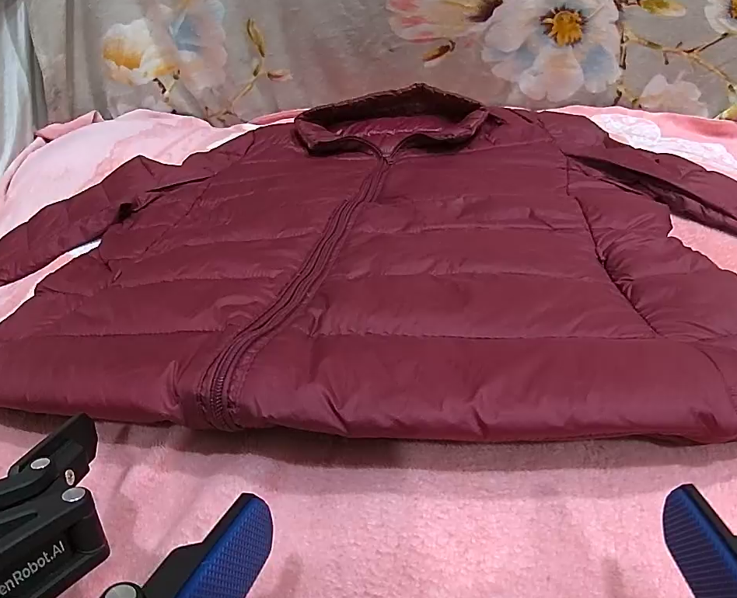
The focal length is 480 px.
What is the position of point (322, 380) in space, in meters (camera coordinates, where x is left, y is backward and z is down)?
(0.017, -0.170, 0.029)

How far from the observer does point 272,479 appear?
0.175 metres

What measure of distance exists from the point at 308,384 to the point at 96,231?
39.4 cm

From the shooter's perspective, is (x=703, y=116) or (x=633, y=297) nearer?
(x=633, y=297)

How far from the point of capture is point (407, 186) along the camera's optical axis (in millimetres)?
415

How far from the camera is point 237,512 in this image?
0.328 feet

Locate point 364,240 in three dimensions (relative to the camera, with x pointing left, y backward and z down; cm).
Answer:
(0.3, -31.2, -3.8)

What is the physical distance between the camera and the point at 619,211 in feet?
1.043

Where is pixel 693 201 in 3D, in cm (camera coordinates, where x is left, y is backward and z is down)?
(-28.1, -34.7, -9.6)

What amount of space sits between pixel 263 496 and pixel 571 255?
22.0 centimetres

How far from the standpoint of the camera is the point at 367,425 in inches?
6.22

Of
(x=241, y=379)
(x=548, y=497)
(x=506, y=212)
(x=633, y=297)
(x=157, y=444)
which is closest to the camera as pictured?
(x=548, y=497)

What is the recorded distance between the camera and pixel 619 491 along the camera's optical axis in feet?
0.485

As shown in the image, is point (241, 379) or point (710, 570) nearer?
point (710, 570)

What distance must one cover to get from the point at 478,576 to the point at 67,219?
0.586m

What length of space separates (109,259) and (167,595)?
36.7cm

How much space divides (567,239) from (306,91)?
0.586 m

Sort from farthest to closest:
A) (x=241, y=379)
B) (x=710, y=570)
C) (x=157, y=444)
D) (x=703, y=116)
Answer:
(x=703, y=116)
(x=157, y=444)
(x=241, y=379)
(x=710, y=570)

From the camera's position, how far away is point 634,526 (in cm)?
13.4

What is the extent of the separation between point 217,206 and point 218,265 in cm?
16.2

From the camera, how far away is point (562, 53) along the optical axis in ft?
2.039

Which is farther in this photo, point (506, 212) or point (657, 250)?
point (506, 212)

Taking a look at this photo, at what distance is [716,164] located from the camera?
19.84 inches
